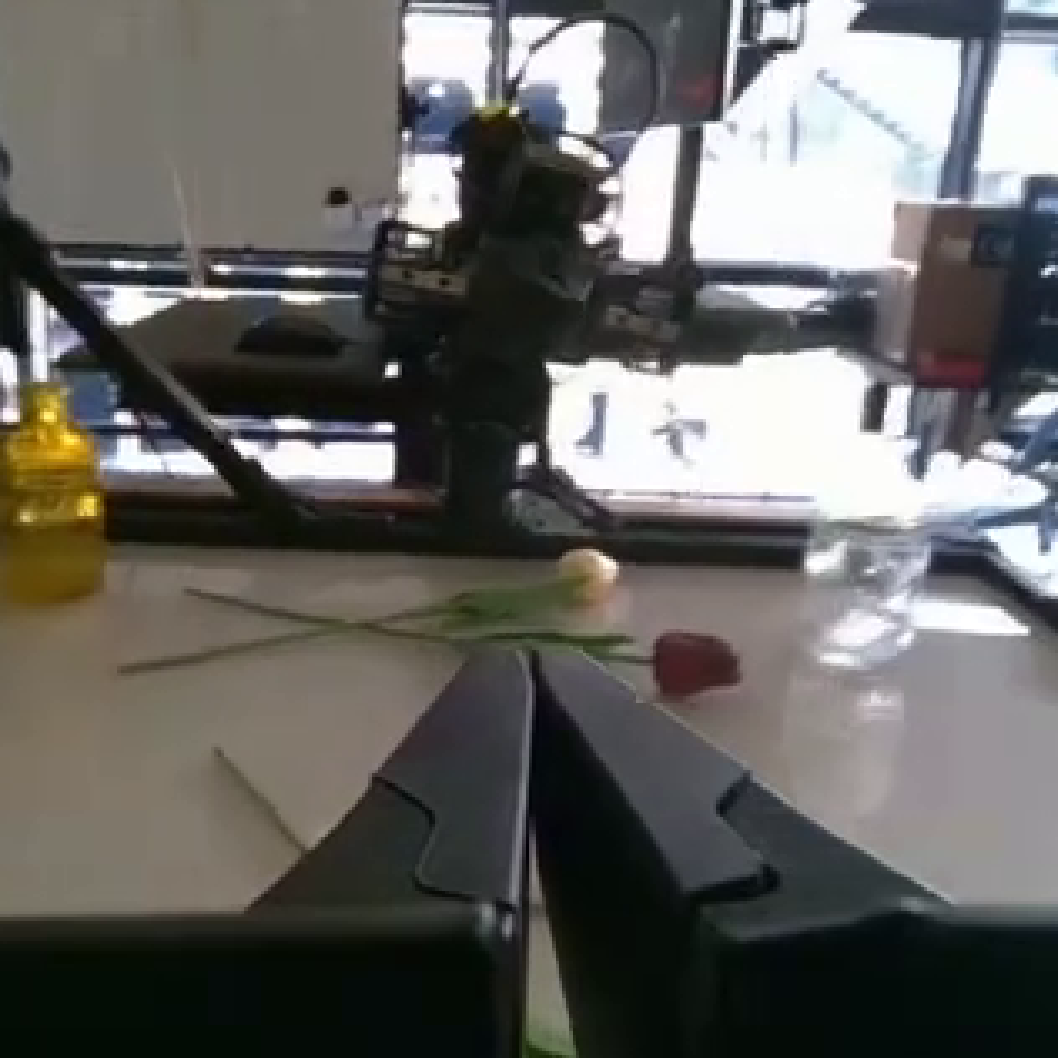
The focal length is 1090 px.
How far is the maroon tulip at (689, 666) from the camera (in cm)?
55.8
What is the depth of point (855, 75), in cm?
347.9
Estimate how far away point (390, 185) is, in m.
3.346
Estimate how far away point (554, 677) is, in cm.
9.4
